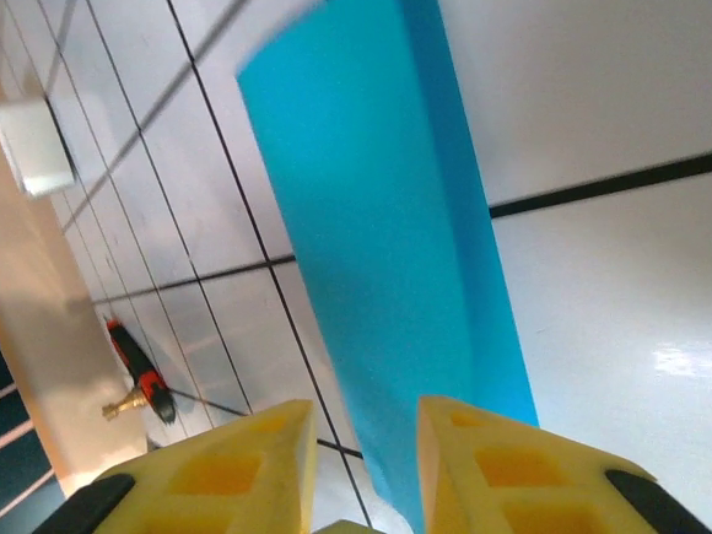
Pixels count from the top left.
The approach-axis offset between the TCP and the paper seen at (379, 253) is 7.4 cm.
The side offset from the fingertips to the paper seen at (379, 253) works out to 0.6 cm to the right.
